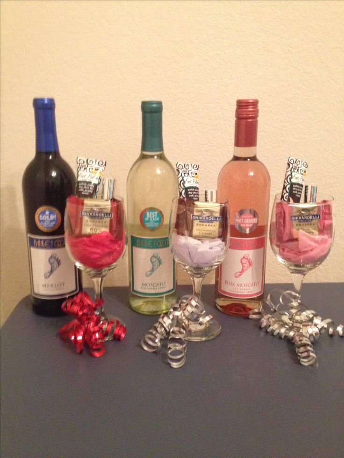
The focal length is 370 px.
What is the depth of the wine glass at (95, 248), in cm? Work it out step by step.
Edge pixels: (96, 198), (96, 300)
Actual span ≈ 14.7 cm
Apparent span = 300 - 198 = 102 px
Depth = focal length * actual span / apparent span = 370 * 14.7 / 102 = 53.3 cm
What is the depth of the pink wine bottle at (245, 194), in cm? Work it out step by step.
Edge pixels: (245, 98), (241, 317)
Actual span ≈ 35.8 cm
Apparent span = sqrt((245 - 241)^2 + (317 - 98)^2) = 219 px
Depth = focal length * actual span / apparent span = 370 * 35.8 / 219 = 60.5 cm
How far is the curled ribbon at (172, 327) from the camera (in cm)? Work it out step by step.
Edge pixels: (192, 295), (156, 352)
Actual span ≈ 10.2 cm
Apparent span = sqrt((192 - 156)^2 + (352 - 295)^2) = 67 px
Depth = focal length * actual span / apparent span = 370 * 10.2 / 67 = 56.3 cm
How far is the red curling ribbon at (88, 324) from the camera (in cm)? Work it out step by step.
Edge pixels: (62, 303), (104, 353)
Actual span ≈ 9.8 cm
Apparent span = sqrt((104 - 62)^2 + (353 - 303)^2) = 65 px
Depth = focal length * actual span / apparent span = 370 * 9.8 / 65 = 55.8 cm
